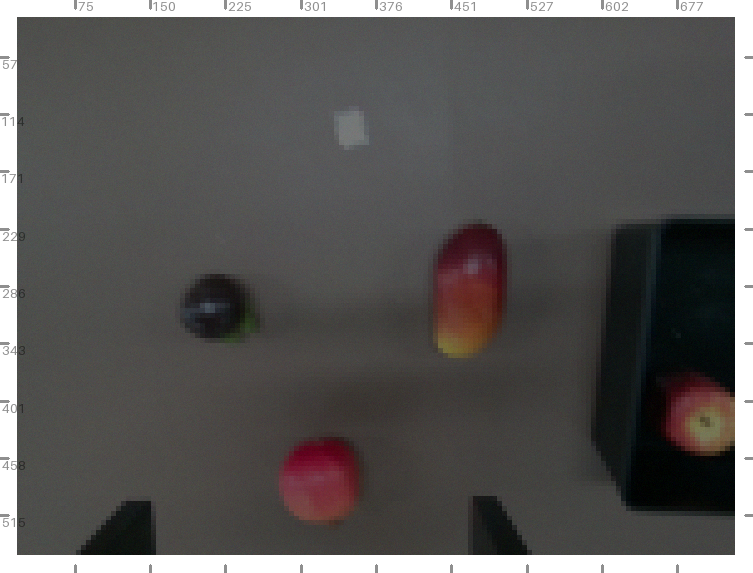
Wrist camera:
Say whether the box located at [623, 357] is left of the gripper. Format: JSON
{"value": false}
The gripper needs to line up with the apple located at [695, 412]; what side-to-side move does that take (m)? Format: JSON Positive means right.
{"right_m": 0.306}
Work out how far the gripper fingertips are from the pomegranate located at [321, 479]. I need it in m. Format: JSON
{"value_m": 0.338}
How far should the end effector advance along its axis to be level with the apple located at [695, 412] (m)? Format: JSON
{"value_m": 0.288}
